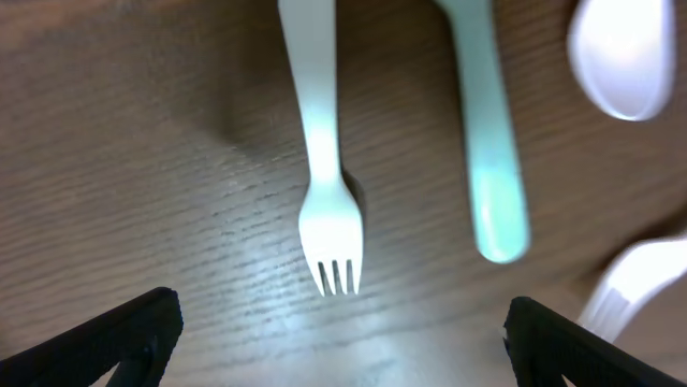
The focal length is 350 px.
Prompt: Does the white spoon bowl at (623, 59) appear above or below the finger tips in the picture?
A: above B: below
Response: A

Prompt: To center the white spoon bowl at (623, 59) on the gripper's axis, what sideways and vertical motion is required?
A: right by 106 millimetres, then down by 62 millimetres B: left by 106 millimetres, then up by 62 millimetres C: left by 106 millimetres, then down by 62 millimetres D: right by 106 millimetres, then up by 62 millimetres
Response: D

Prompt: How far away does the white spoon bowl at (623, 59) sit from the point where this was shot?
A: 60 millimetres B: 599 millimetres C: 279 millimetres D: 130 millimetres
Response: D

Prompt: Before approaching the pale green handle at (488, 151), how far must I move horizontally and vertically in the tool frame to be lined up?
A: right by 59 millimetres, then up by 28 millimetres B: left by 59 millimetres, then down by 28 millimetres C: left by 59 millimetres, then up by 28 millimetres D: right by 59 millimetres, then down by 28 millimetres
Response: A

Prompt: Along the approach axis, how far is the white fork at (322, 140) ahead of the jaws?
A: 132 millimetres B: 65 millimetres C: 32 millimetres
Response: B

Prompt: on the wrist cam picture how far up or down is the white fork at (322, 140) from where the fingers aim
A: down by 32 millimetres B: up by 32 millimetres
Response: B

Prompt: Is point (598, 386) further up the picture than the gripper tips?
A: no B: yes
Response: A

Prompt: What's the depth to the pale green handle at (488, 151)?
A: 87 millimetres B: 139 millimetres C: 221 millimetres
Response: B

